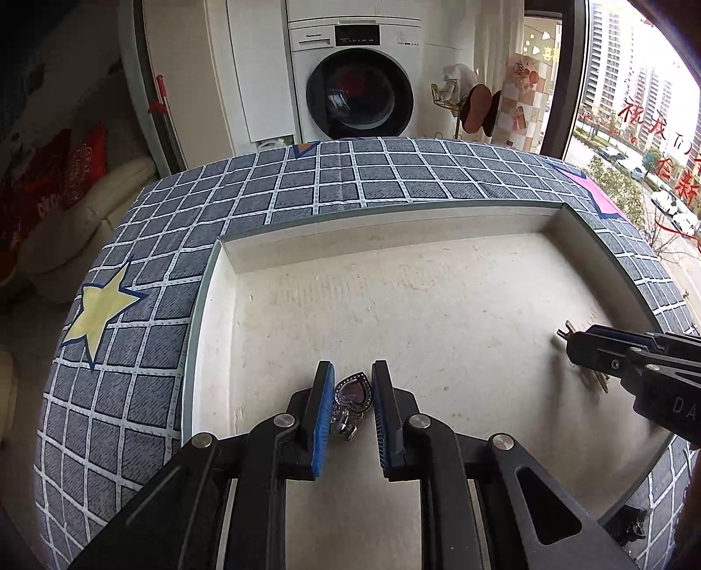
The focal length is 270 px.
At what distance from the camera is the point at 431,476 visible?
2.02 inches

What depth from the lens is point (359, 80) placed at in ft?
2.795

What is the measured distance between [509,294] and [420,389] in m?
0.091

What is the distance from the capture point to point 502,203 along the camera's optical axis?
0.582 feet

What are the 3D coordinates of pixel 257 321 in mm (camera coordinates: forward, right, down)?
(156, -58, 13)

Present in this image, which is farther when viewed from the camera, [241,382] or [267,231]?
[267,231]

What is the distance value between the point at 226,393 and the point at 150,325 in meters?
0.095

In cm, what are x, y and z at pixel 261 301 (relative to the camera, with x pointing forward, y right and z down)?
(16.6, -5.8, 0.1)

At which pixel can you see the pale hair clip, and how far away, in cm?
[565, 329], 13.8 cm

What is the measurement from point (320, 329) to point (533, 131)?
1.118 meters

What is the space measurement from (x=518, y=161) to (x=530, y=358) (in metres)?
0.332

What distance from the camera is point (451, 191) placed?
0.244 m

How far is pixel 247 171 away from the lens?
29.8 cm

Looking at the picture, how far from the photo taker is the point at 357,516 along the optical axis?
3.55 inches

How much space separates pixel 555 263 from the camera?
0.176m

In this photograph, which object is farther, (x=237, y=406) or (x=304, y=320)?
(x=304, y=320)

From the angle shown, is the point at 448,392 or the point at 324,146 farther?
the point at 324,146

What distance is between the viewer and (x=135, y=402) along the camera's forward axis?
0.402 feet

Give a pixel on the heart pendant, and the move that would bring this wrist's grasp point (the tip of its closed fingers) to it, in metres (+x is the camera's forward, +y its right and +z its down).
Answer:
[351, 404], offset (-0.015, -0.001, 0.012)
